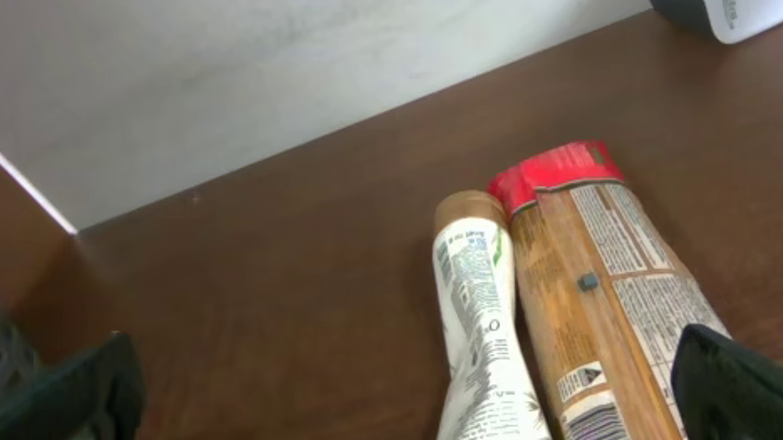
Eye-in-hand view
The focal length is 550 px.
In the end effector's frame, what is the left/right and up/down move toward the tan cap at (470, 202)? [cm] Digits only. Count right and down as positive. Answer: [+3.5, +9.1]
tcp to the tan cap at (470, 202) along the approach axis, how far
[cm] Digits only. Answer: 21.5
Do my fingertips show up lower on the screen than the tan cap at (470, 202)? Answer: yes
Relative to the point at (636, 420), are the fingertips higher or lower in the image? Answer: higher
